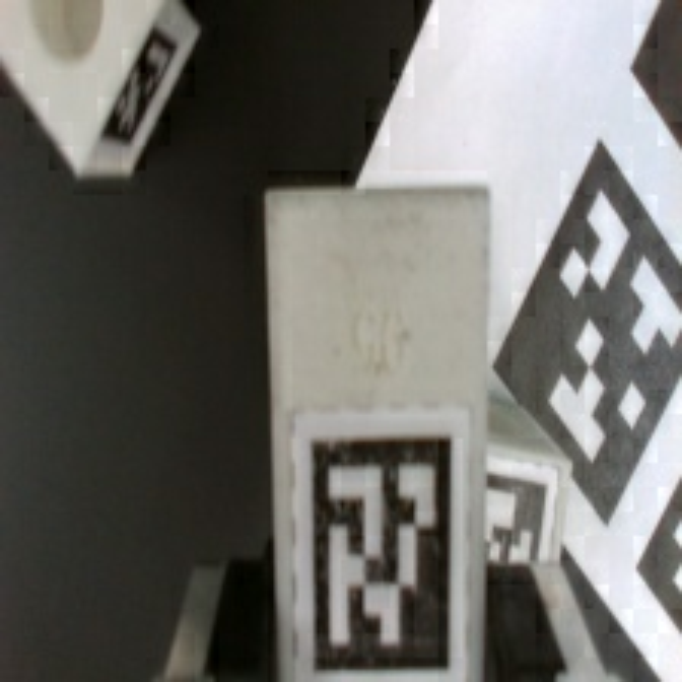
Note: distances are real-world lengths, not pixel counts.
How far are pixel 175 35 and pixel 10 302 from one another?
6.8 cm

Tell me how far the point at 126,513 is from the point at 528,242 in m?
0.130

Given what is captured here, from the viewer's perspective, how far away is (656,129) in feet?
0.472

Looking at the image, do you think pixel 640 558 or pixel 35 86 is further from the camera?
pixel 640 558

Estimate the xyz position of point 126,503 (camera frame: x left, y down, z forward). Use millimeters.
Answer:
(67, 29, 147)

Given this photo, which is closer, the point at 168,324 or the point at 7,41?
the point at 7,41

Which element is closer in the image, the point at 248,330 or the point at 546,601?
the point at 546,601

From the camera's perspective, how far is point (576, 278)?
0.147 metres

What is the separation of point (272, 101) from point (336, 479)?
3.47 inches

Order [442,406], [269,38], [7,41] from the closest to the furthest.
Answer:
[442,406], [7,41], [269,38]

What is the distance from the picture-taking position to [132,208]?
13.8cm

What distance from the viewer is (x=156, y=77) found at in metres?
0.123

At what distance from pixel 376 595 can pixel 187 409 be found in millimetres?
92

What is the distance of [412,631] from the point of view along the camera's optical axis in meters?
0.070

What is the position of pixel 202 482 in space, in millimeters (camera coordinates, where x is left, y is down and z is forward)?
(44, 25, 147)

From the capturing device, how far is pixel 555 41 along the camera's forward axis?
140mm

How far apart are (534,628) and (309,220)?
49 mm

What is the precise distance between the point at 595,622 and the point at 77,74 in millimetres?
172

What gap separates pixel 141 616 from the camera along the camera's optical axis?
150mm

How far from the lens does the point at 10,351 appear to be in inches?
5.54

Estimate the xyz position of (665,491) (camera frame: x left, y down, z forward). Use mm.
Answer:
(-102, 28, 154)

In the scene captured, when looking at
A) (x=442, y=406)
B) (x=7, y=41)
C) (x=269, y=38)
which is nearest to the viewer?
(x=442, y=406)

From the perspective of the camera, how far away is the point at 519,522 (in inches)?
4.77
